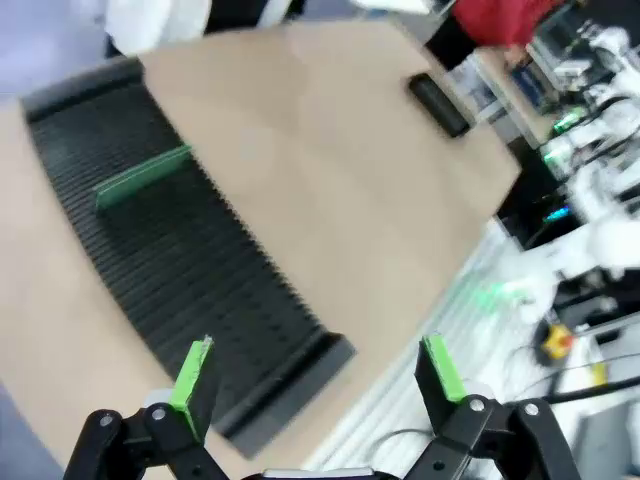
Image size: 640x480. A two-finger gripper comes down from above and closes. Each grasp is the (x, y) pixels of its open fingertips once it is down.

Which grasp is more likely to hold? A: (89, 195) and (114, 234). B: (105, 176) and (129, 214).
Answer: B

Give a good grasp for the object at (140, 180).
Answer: [[133, 166], [155, 195]]

